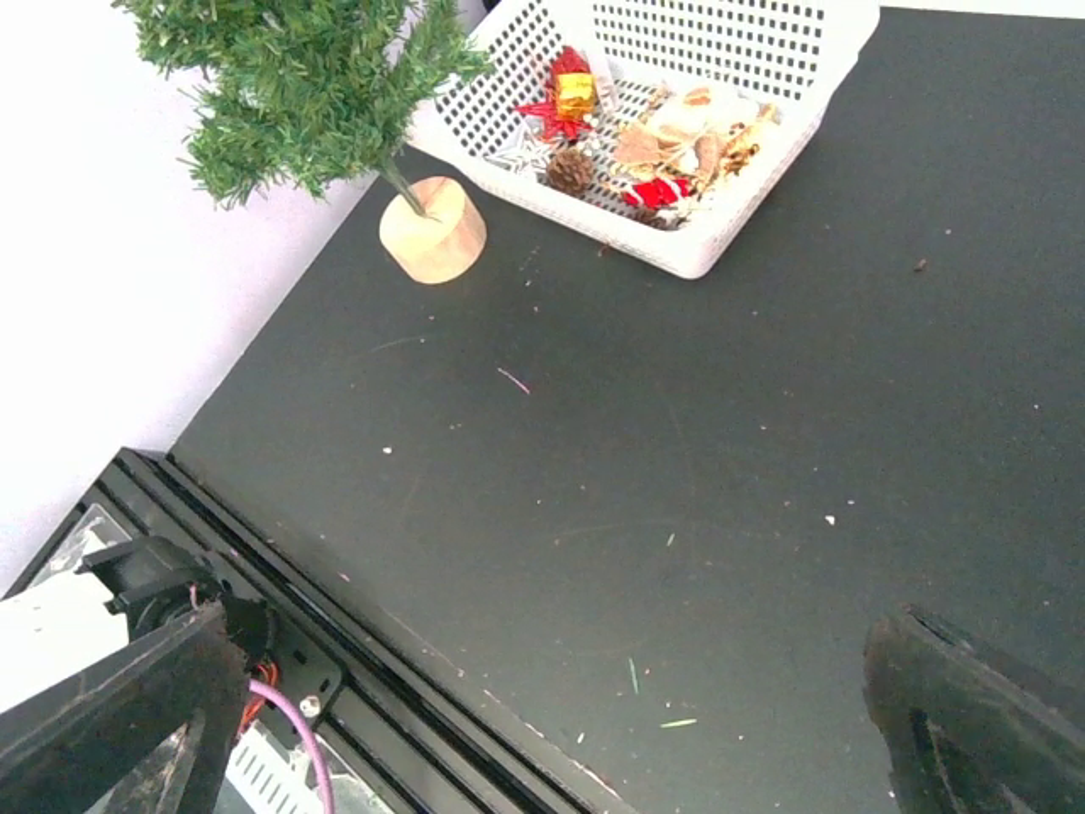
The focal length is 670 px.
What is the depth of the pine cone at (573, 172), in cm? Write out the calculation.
True size ~ 4.2 cm
Opposite edges: (550, 161), (591, 181)
Apparent size = sqrt((591 - 550)**2 + (181 - 161)**2) = 46 px
Depth = focal length * true size / apparent size = 670 * 4.2 / 46 = 61.2 cm
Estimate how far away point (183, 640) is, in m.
0.08
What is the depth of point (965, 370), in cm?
45.2
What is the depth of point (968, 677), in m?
0.07
